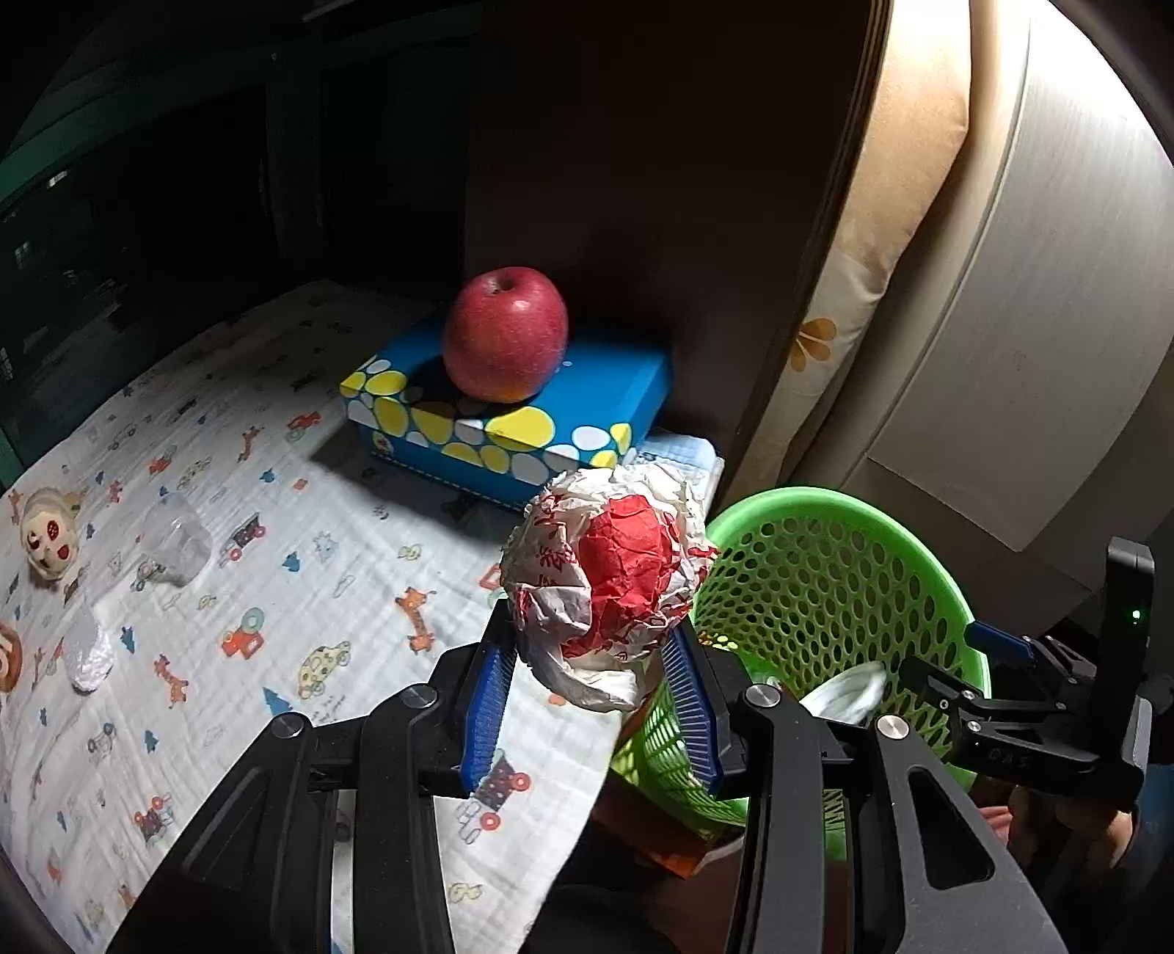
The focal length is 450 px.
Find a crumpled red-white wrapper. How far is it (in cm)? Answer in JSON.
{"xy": [613, 569], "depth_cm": 10.0}
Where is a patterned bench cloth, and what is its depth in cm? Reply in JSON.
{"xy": [221, 588], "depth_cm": 27.2}
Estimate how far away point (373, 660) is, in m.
0.260
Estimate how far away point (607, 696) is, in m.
0.103
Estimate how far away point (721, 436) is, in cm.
40.4
